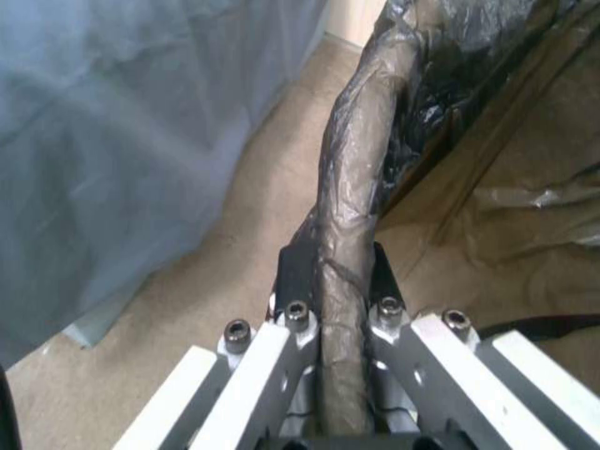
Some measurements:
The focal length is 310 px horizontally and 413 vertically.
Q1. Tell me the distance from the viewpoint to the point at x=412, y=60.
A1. About 13.1 centimeters

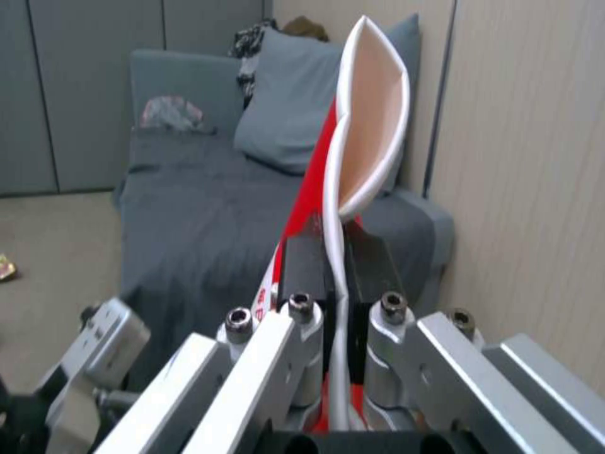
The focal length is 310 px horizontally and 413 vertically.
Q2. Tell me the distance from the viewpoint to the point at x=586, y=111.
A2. About 53.6 centimeters

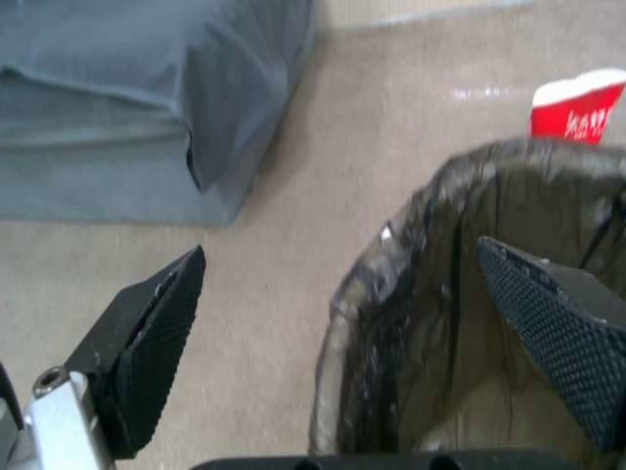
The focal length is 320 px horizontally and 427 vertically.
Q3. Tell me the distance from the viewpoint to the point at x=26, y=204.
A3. About 70.8 centimeters

